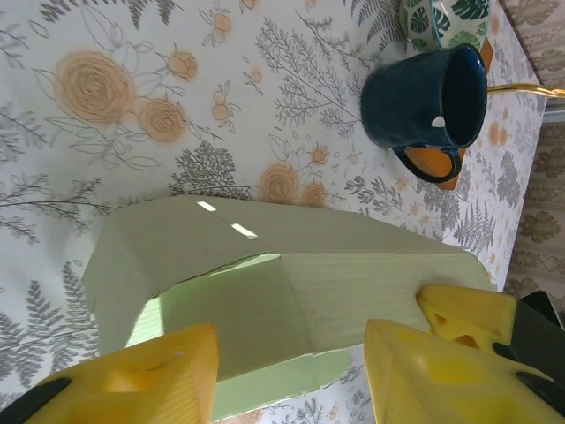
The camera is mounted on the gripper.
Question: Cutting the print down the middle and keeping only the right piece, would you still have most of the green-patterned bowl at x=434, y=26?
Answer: yes

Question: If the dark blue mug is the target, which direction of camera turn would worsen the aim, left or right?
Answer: left

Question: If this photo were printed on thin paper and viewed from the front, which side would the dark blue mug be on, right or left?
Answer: right

